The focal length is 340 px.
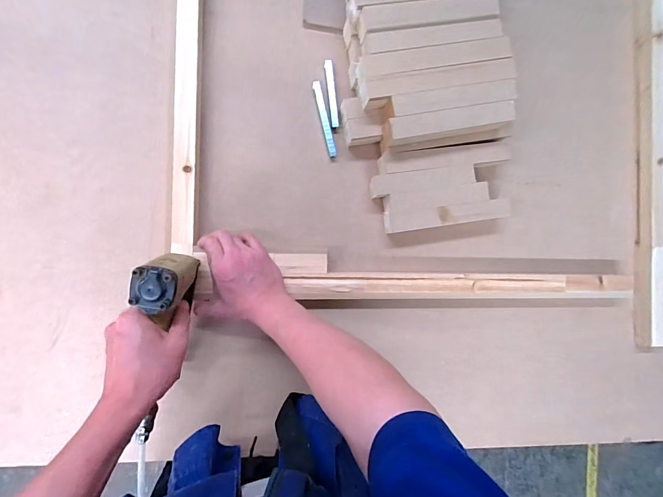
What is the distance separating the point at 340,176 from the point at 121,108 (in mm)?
343

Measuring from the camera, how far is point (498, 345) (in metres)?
0.580

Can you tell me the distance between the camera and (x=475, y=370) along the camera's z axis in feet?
1.917

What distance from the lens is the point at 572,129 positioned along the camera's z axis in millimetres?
602

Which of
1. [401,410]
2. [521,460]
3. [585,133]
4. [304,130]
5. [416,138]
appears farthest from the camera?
[521,460]

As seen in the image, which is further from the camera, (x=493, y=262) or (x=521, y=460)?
(x=521, y=460)

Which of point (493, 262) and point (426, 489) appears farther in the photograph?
point (493, 262)

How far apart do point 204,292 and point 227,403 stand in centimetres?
18.3

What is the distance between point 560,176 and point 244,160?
54.6cm

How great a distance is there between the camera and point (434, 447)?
23.6 centimetres

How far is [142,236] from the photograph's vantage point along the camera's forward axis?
20.16 inches

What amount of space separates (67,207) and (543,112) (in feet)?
2.537

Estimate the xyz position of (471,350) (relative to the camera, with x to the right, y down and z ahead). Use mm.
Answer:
(238, 174, 580)

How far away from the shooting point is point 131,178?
507 millimetres

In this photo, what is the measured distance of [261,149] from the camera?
1.758 ft

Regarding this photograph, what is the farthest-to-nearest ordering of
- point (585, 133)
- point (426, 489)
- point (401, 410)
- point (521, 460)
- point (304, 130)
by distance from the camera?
point (521, 460)
point (585, 133)
point (304, 130)
point (401, 410)
point (426, 489)

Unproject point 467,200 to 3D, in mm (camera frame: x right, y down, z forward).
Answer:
(214, -75, 536)

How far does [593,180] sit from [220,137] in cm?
64.9

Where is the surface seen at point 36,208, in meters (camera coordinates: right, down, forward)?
(-0.421, -0.057, 0.487)

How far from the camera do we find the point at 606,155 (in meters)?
0.612

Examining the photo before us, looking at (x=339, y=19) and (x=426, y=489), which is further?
(x=339, y=19)

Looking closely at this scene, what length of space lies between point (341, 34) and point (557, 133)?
0.408 m

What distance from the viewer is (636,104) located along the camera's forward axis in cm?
62.8
